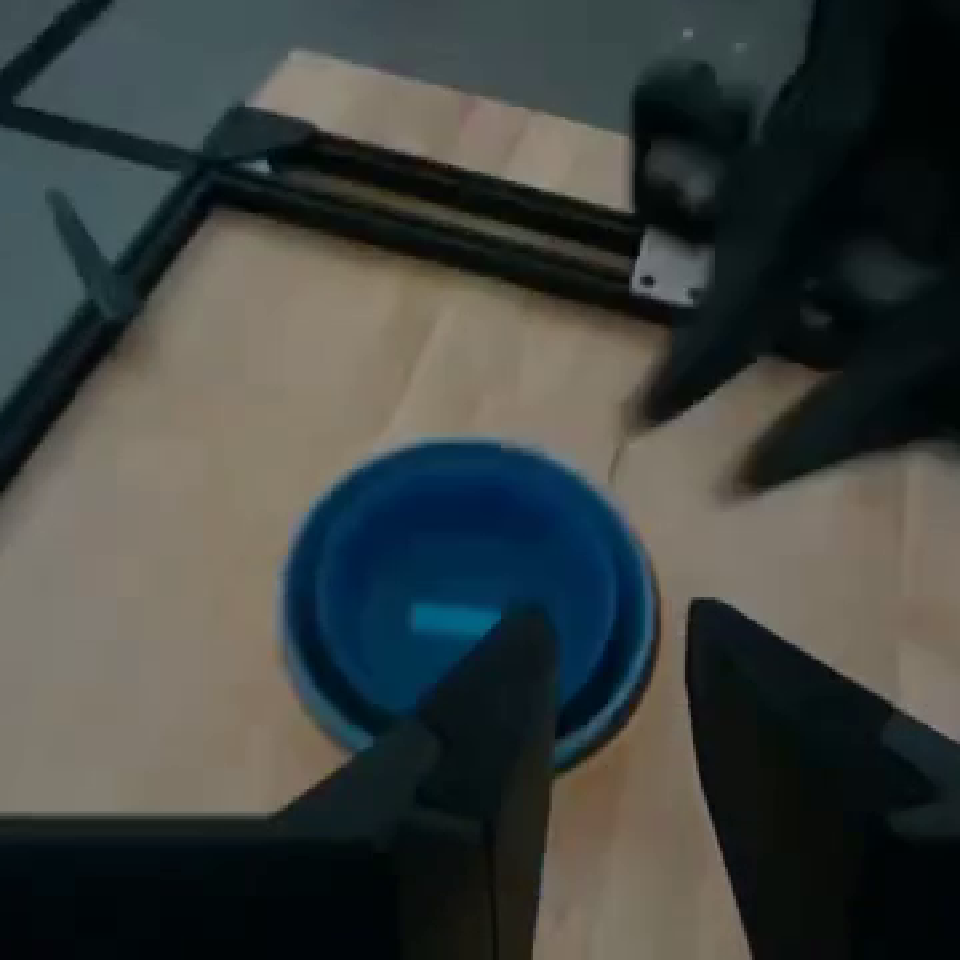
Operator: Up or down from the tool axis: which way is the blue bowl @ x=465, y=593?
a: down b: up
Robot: a: down
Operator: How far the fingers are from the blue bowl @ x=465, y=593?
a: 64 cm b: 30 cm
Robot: b: 30 cm
